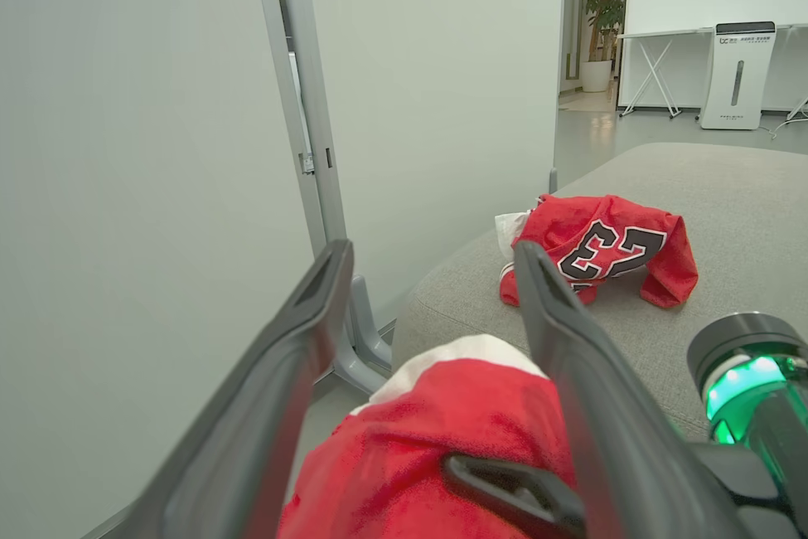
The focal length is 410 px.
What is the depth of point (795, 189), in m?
0.70
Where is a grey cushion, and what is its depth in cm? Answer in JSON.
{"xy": [769, 204], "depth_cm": 64.1}
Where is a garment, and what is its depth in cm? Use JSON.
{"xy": [603, 235], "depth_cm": 43.1}
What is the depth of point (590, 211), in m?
0.43
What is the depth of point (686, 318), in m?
0.41
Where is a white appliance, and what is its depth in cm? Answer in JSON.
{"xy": [742, 40], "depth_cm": 235.1}
